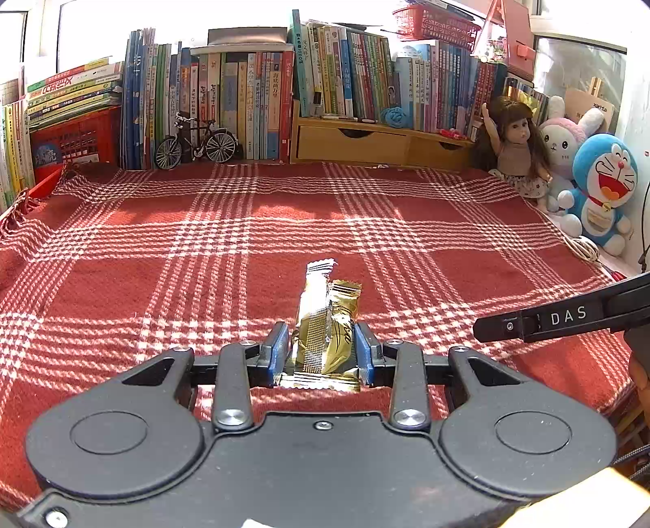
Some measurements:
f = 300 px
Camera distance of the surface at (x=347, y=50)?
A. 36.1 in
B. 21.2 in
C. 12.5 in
B
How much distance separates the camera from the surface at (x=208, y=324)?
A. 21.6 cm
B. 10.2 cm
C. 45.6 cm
A
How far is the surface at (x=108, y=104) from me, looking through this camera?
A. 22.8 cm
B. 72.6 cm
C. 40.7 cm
C
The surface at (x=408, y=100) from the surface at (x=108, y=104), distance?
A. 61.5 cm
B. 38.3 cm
A
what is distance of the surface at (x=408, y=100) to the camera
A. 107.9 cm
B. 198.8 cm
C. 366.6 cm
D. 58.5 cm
D
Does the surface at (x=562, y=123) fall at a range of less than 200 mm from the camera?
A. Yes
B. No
B
